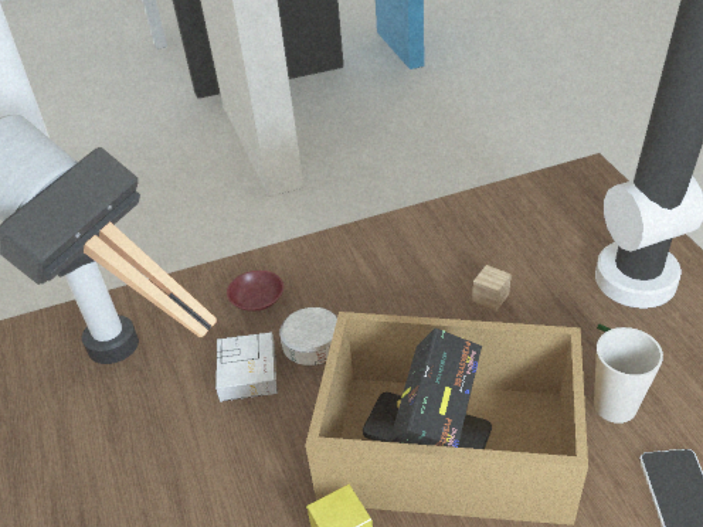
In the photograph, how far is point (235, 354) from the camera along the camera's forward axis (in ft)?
3.494

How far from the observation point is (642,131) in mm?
2692

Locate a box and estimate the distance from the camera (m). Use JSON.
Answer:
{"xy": [245, 367], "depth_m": 1.047}

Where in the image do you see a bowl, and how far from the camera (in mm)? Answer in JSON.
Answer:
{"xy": [255, 291], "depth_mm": 1191}

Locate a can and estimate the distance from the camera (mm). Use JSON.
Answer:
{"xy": [308, 335], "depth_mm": 1073}

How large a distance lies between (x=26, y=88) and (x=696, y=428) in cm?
86.1

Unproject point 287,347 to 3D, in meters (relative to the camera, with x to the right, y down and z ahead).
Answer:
(-0.086, 0.115, 1.069)

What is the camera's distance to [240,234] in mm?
2410

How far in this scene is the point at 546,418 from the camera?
3.199 ft

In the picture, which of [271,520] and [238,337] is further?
[238,337]

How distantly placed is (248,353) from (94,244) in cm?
44.5

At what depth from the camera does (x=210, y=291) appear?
1204 millimetres

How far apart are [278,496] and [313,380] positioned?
0.178 meters

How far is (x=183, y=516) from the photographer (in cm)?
92.3

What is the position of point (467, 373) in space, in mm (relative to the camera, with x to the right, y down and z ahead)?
(128, 123, 856)

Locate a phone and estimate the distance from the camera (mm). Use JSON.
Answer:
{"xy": [685, 507], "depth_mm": 859}

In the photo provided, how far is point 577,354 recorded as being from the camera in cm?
89.9

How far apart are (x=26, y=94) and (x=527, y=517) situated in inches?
27.56

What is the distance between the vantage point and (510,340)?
0.949 metres
